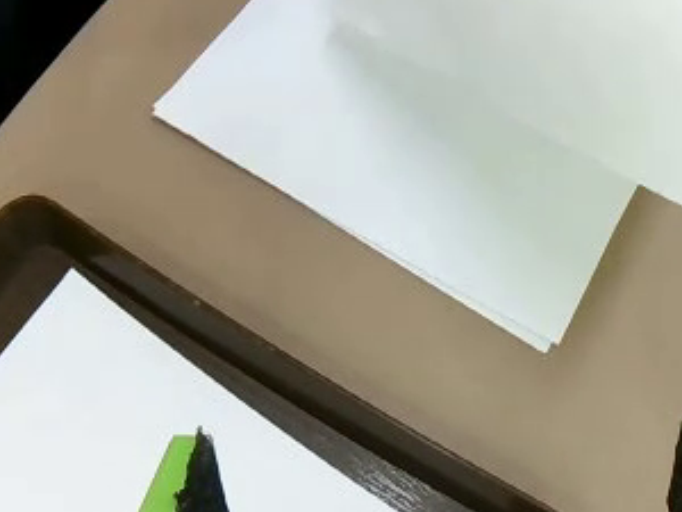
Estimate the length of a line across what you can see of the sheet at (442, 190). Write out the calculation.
Actual size ≈ 30.0 cm
Edge pixels: (242, 11), (573, 306)
Size in pixels = sqrt((573 - 242)^2 + (306 - 11)^2) = 443 px
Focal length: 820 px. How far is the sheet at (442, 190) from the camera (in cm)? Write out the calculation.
Depth = focal length * actual size / size in pixels = 820 * 30.0 / 443 = 55.5 cm
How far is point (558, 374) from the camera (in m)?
0.475
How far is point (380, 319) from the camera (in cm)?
47.8
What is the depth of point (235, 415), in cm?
44.0
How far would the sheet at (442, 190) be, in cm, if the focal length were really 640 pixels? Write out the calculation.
Depth = focal length * actual size / size in pixels = 640 * 30.0 / 443 = 43.3 cm
